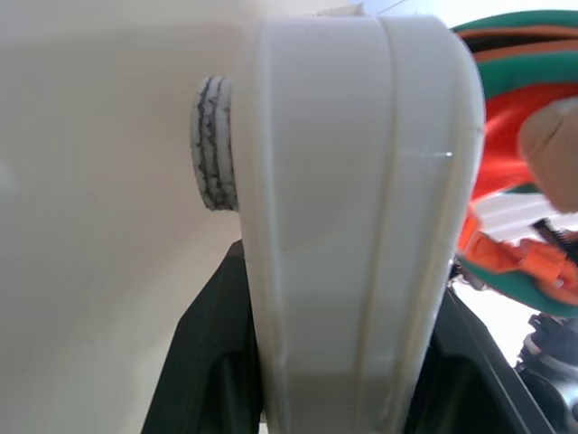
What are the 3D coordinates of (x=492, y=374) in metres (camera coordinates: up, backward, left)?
(-0.024, -0.053, -0.031)

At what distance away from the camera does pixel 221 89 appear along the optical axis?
5.8 centimetres

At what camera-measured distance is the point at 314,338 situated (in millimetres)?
55

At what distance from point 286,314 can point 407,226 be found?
0.072 feet

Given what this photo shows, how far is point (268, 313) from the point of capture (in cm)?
5.4

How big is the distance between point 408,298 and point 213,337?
0.030 meters

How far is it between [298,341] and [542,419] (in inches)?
1.52

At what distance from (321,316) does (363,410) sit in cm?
2.1

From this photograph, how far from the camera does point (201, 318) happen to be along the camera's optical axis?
5.9cm

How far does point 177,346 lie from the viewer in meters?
0.056

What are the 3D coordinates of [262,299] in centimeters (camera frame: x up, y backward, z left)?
(-1.2, -5.4, 0.4)

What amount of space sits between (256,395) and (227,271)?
0.88 inches

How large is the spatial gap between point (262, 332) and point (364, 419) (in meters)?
0.027

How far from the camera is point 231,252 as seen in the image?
74mm

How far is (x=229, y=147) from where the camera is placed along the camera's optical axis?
2.23 inches

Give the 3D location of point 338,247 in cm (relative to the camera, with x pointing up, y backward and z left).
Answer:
(-0.4, -5.1, -0.7)

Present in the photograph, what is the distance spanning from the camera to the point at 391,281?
52mm

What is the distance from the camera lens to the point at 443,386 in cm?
5.5
